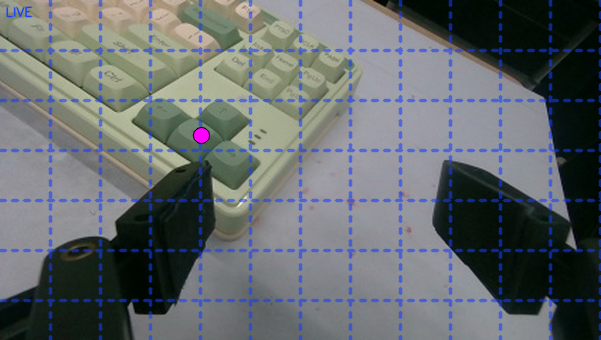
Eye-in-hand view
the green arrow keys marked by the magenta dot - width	1.7cm
